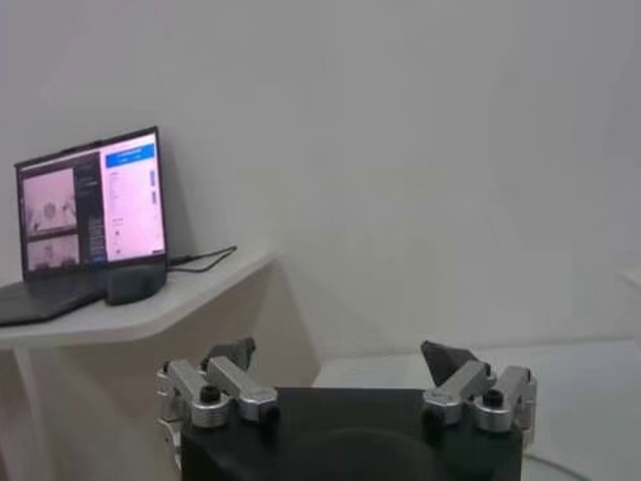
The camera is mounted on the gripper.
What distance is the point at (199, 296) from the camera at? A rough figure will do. 53 centimeters
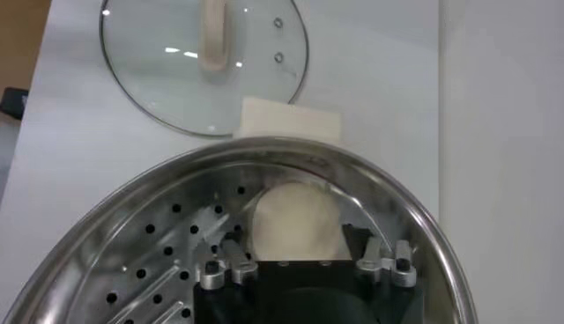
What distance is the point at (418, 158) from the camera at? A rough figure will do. 47 centimeters
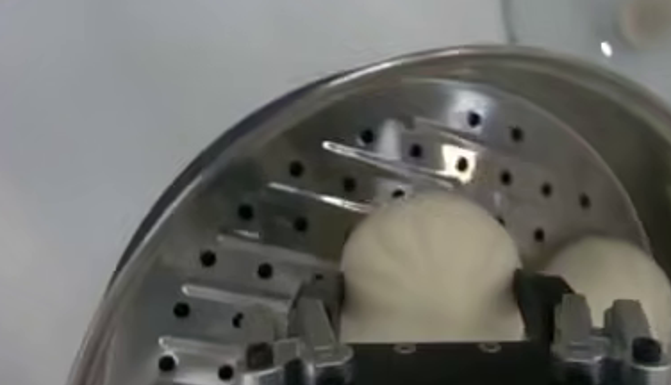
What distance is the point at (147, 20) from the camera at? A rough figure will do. 38 centimeters
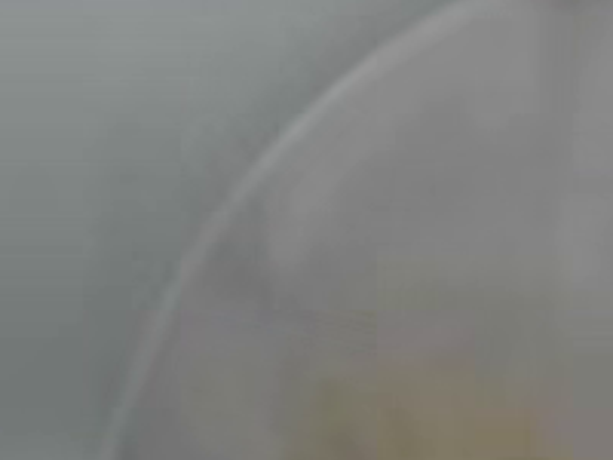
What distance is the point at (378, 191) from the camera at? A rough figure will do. 23 centimeters
